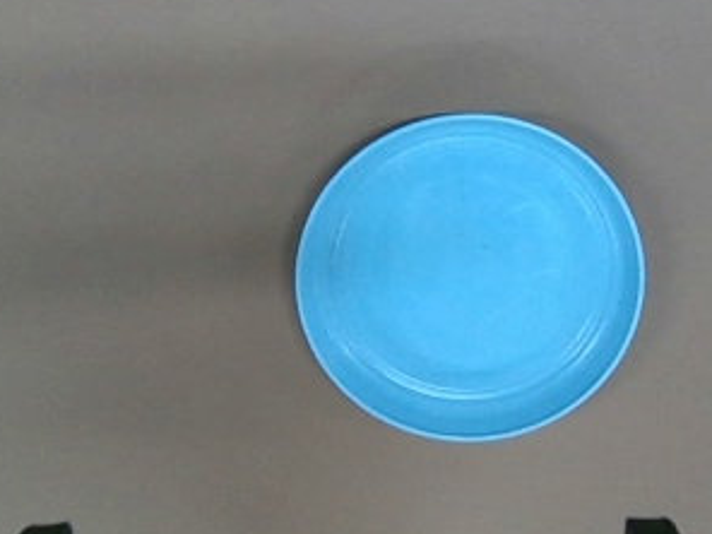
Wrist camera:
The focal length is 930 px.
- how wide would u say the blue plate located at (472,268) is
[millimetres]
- approx. 195 mm
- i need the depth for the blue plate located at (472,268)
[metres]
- approx. 0.542 m
